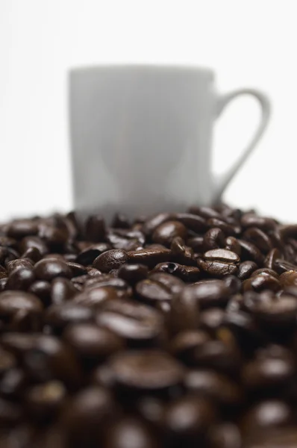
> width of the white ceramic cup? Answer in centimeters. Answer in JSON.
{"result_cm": 7.9}
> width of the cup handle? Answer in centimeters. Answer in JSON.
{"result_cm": 2.1}
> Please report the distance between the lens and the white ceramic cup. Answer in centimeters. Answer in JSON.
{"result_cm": 32.5}
